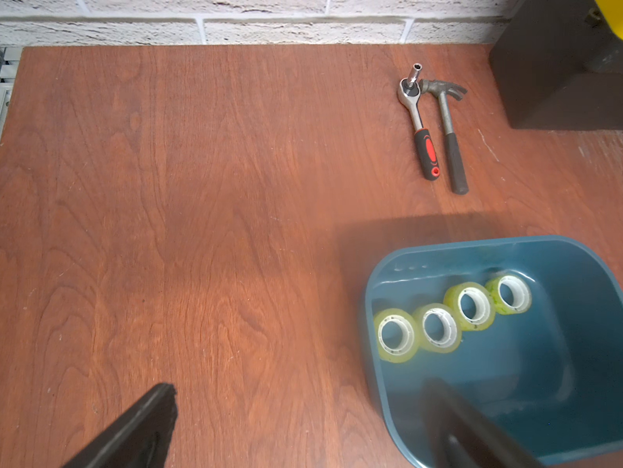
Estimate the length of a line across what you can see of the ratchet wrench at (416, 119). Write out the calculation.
Actual size ≈ 14.3 cm
Edge pixels: (409, 76), (426, 179)
Size in pixels = sqrt((426 - 409)^2 + (179 - 76)^2) = 104 px
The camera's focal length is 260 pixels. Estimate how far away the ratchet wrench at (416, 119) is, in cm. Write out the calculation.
Distance = focal length * actual size / size in pixels = 260 * 14.3 / 104 = 35.8 cm
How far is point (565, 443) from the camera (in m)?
0.215
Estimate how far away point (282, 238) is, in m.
0.304
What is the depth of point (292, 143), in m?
0.346
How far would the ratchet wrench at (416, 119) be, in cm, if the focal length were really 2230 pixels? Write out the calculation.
Distance = focal length * actual size / size in pixels = 2230 * 14.3 / 104 = 306.6 cm
